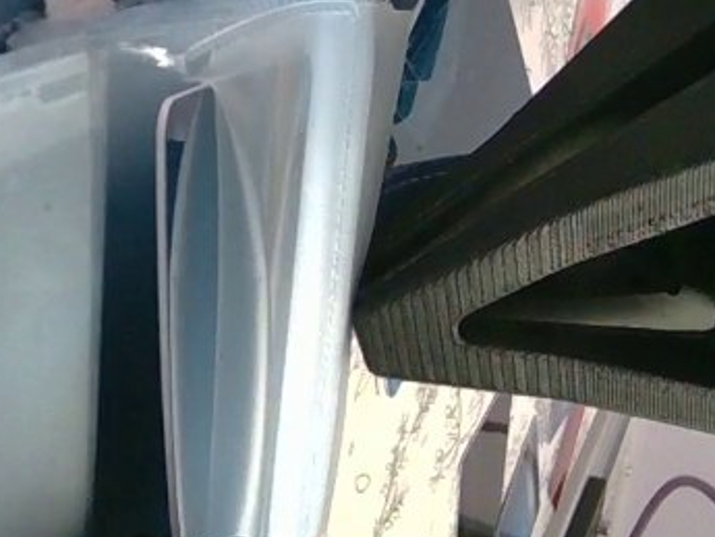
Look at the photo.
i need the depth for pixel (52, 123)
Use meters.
0.073 meters.
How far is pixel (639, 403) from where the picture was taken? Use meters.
0.156 meters.
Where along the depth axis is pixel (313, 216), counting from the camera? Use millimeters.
131 millimeters.
